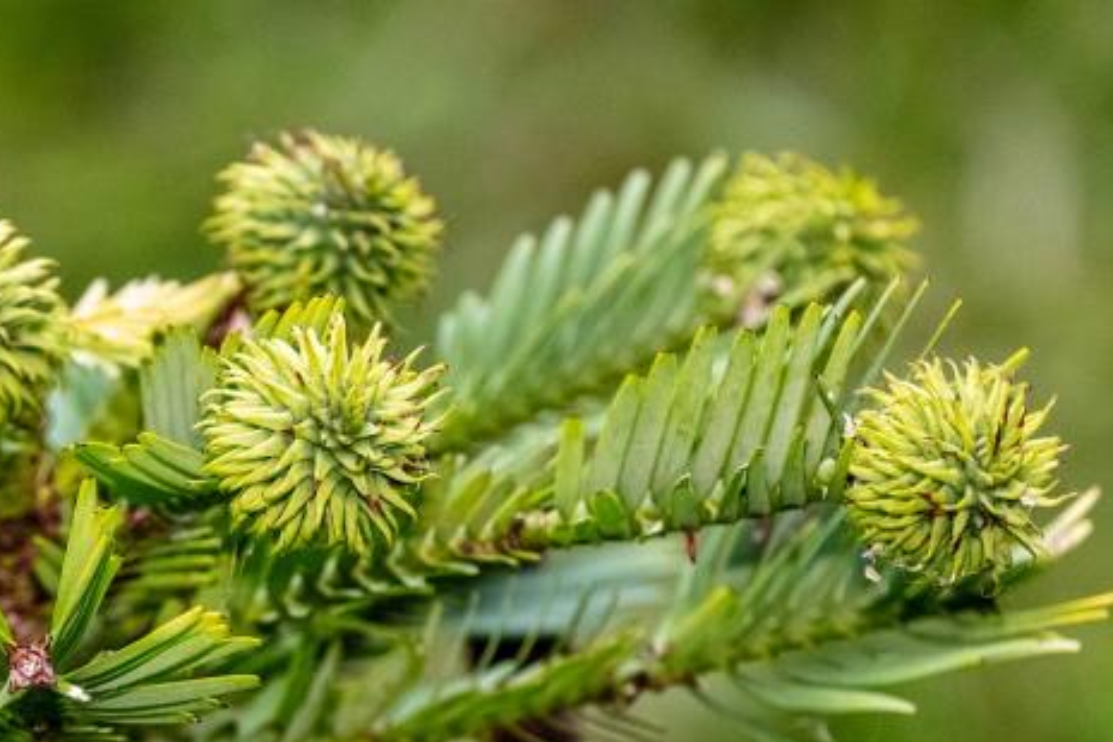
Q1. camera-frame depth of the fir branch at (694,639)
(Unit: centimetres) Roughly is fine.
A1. Estimated at 76 centimetres.

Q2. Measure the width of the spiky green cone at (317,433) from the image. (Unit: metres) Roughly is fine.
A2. I'd say 0.05 metres.

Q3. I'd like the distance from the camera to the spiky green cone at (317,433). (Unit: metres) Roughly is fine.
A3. The spiky green cone at (317,433) sits about 0.67 metres away.

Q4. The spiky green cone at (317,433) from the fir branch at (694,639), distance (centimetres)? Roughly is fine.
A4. It's about 13 centimetres.

